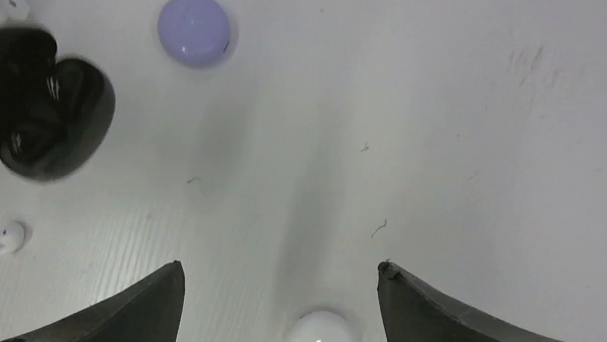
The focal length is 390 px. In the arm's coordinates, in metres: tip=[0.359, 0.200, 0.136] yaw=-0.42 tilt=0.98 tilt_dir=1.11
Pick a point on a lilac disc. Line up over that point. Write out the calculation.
Lilac disc: at (195, 32)
Going straight down, the gripper lands at: (272, 266)
Gap right in the image ≈ -0.052 m
Gap up in the image ≈ 0.155 m
Image right, in the arm's axes = (cos(yaw), sin(yaw)) = (cos(-0.42), sin(-0.42)) = (0.913, -0.408)
Image up, in the arm's axes = (-sin(yaw), cos(yaw)) = (0.408, 0.913)
Move = gap right * image right + gap up * image up = -0.052 * (0.913, -0.408) + 0.155 * (0.408, 0.913) = (0.016, 0.163) m
Target = tip + move = (0.359, 0.200) + (0.016, 0.163) = (0.375, 0.363) m
Length of the move = sqrt(0.016^2 + 0.163^2) = 0.164 m
Lined up before moving (within 0.02 m)? 0.164 >= 0.02, so no
